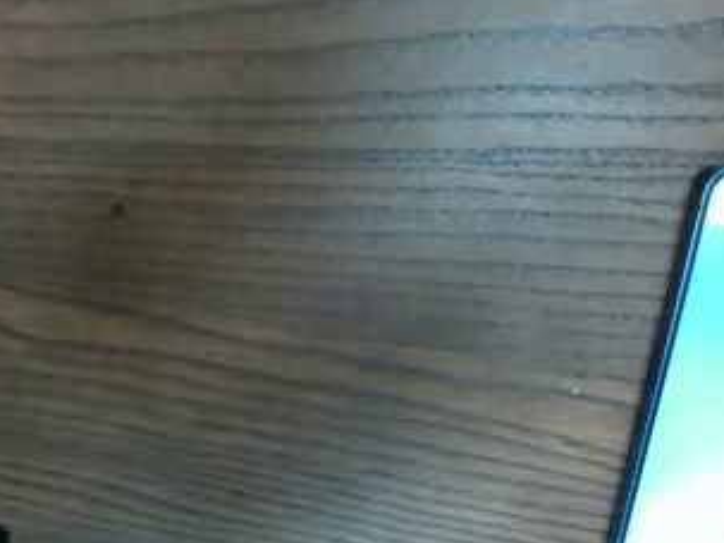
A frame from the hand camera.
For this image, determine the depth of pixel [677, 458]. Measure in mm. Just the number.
223
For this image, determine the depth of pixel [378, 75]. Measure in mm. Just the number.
211
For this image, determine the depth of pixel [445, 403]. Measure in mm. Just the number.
226
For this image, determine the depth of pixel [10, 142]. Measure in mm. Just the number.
212
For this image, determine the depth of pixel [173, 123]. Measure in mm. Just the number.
212
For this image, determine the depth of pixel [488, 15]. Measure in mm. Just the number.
209
